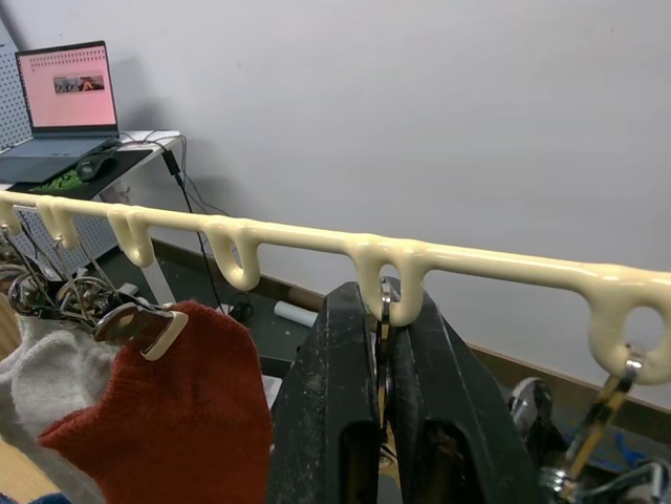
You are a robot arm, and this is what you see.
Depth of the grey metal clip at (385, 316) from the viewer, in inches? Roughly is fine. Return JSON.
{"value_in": 3}
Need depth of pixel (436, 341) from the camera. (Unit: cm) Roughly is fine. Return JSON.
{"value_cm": 7}
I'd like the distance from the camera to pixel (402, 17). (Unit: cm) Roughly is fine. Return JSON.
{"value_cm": 72}
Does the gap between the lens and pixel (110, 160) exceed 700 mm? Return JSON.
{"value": true}
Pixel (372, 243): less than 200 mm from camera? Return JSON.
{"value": true}
